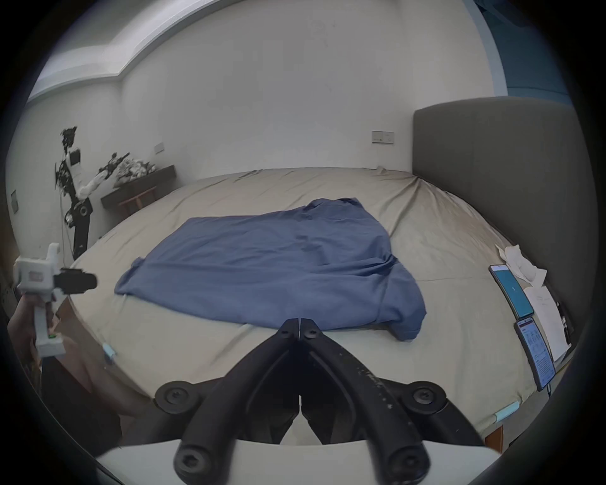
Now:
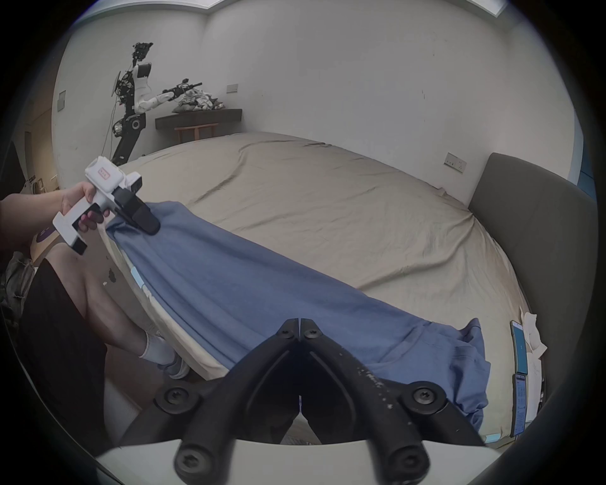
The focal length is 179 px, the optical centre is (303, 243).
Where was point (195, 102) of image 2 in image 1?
[129, 173]
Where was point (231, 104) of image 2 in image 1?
[162, 164]
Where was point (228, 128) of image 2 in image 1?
[167, 187]
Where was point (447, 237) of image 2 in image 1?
[386, 213]
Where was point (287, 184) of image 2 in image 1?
[215, 228]
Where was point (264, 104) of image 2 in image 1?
[192, 153]
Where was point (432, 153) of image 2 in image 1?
[357, 138]
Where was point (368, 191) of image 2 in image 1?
[295, 203]
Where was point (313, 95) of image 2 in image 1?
[231, 128]
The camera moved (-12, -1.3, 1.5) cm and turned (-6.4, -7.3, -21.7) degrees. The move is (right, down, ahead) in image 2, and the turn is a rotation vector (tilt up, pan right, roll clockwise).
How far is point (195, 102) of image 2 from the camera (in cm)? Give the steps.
Match in image 1: (129, 173)
Lens distortion: too large to triangulate
Depth ≈ 117.3 cm
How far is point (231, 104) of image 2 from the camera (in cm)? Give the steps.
Match in image 1: (162, 164)
Lens distortion: too large to triangulate
Depth ≈ 147.0 cm
